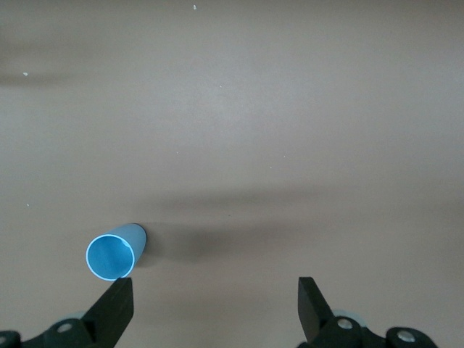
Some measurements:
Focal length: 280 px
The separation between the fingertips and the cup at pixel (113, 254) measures 0.418 m.
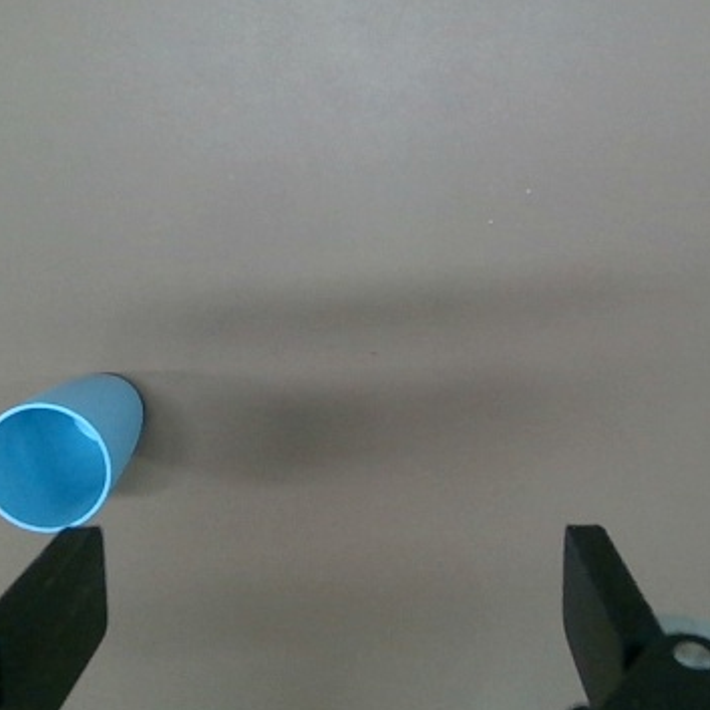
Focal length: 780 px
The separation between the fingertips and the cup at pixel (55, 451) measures 0.421 m.
